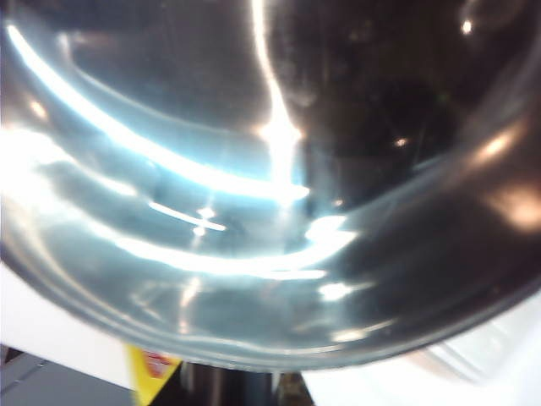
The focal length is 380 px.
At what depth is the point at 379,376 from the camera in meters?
0.332

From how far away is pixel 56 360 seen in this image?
0.323 metres

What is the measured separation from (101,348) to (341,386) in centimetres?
20.7

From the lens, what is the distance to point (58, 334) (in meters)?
0.322

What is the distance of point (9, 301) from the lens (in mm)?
318

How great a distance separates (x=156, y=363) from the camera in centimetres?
26.4

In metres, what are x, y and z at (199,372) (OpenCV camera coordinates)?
(-0.016, 0.036, 0.082)

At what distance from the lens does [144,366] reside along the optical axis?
26.5 cm

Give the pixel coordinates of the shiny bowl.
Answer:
[271,187]

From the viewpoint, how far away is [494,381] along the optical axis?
0.334 metres

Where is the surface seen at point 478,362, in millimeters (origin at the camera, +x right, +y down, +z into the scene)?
(174, 138, 332)

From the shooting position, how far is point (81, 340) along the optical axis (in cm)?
32.3
